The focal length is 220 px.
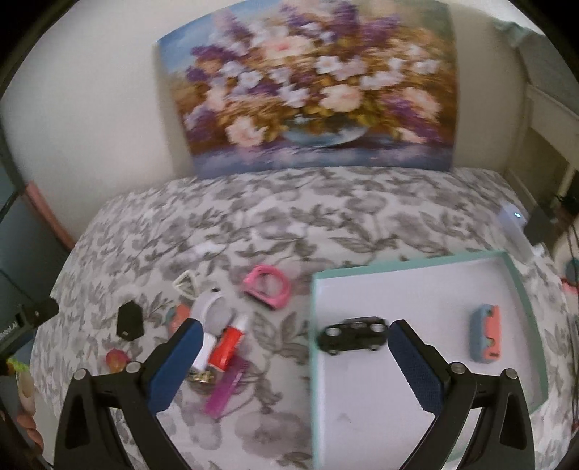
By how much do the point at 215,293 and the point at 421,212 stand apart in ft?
1.07

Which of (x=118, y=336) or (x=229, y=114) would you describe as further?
(x=229, y=114)

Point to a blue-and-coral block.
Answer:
[486, 338]

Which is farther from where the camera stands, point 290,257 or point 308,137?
point 308,137

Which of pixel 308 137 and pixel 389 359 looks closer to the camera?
pixel 389 359

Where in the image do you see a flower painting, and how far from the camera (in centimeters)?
[311, 105], 34.8 centimeters

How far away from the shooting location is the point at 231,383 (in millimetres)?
205

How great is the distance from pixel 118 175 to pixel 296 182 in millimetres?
654

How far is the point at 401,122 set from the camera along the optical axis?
335mm

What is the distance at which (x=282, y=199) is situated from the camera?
387 millimetres

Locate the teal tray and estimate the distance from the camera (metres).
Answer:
(313, 361), 0.190 metres

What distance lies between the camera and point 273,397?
0.20m

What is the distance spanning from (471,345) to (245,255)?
12.82 inches

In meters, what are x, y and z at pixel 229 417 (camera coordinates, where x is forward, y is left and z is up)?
(0.188, 0.070, -0.177)

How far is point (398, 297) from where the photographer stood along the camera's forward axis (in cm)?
23.9

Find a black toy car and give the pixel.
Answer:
(352, 334)

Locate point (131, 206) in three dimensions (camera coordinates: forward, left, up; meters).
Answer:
(0.513, 0.472, 0.141)

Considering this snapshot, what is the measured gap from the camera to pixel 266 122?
15.14 inches

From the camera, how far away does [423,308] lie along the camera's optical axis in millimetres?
224

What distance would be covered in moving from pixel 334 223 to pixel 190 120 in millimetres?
387

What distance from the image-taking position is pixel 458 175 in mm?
365
